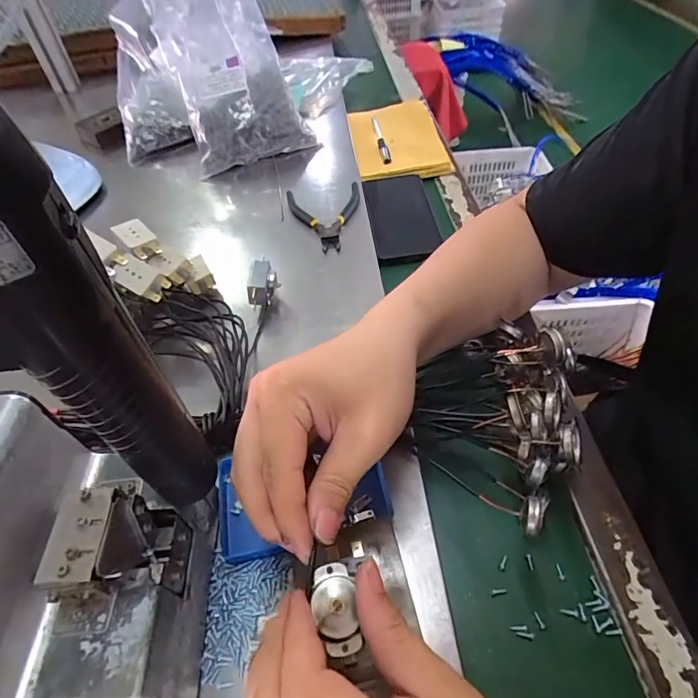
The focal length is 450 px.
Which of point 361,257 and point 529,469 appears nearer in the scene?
point 529,469

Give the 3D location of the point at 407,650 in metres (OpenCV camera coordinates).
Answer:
(0.024, 0.124, 0.187)

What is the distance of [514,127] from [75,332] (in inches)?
104.74

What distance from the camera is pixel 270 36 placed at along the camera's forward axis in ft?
2.36

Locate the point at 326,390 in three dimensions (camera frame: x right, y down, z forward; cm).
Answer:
(-1.1, 2.0, 22.5)

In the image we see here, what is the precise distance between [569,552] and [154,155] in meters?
0.73

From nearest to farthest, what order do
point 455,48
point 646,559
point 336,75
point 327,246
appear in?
1. point 646,559
2. point 327,246
3. point 336,75
4. point 455,48

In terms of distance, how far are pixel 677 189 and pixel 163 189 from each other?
0.63 metres

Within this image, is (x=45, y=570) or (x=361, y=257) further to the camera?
(x=361, y=257)

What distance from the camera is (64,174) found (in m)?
0.60

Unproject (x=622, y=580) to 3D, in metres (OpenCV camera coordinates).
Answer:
(0.176, 0.149, 0.293)

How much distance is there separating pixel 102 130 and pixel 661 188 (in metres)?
0.75

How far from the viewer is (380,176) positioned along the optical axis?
62.7 centimetres

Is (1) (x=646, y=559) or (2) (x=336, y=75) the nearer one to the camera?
(1) (x=646, y=559)

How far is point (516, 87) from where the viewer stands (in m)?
2.42

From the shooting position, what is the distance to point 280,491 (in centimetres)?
21.0

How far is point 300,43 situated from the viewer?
3.015 feet

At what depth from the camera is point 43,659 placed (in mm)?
201

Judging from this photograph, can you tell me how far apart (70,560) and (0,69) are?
1.04m

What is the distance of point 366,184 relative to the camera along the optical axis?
61.0cm

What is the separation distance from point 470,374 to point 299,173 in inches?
18.05

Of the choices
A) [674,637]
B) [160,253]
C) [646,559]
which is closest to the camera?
[674,637]

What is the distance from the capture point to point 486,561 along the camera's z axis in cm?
30.6
